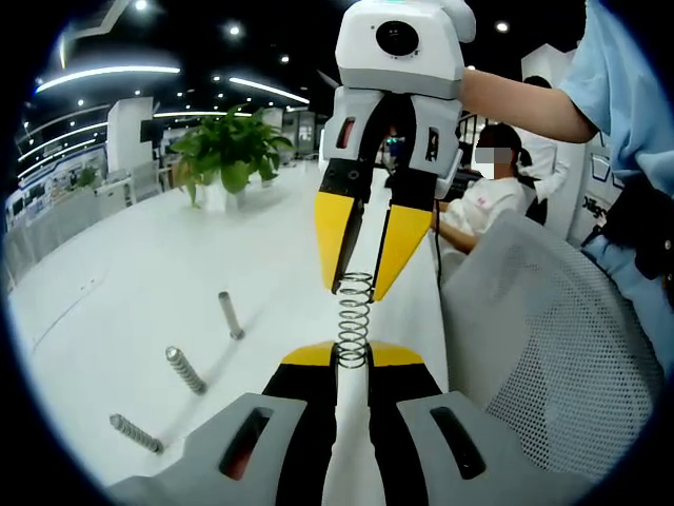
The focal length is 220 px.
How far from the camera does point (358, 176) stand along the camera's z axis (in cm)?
11.8

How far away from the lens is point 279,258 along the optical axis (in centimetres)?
37.4

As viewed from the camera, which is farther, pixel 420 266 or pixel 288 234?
pixel 288 234

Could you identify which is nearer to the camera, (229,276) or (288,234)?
(229,276)

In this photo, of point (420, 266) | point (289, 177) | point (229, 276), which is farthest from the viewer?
point (289, 177)

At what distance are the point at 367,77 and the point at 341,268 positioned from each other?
118 mm

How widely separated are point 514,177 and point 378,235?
0.763 meters

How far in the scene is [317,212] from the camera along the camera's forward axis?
11.8 centimetres

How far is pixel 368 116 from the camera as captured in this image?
0.121 m

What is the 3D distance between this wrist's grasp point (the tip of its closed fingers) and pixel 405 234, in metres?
0.070

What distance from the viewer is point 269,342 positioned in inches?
8.52

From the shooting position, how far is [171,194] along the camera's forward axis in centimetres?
81.3

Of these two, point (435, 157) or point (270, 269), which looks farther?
point (270, 269)

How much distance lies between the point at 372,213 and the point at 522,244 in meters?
0.452

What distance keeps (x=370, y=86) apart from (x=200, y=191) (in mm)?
628

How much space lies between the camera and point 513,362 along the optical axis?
0.150 m

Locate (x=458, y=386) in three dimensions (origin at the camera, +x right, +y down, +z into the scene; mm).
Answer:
(118, 146, 177)

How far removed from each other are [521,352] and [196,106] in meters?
6.521

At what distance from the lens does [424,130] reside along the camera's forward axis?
0.114 meters

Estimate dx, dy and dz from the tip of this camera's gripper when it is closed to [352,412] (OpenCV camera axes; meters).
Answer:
(0.002, 0.084, 0.037)

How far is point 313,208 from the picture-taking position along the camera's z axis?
63.6cm

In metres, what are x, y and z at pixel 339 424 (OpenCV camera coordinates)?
(-0.005, 0.147, 0.141)

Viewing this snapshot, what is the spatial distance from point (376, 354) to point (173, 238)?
1.749 ft

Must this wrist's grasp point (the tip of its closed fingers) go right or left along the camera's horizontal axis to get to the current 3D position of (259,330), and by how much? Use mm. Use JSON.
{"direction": "left", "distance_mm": 102}

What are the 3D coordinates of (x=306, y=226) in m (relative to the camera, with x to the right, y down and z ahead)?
(-0.090, -0.047, 0.512)

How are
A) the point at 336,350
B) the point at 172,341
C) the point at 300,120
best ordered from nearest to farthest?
the point at 336,350 < the point at 172,341 < the point at 300,120

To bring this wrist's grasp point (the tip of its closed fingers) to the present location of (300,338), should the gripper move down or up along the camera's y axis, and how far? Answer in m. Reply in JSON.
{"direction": "down", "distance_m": 0.042}
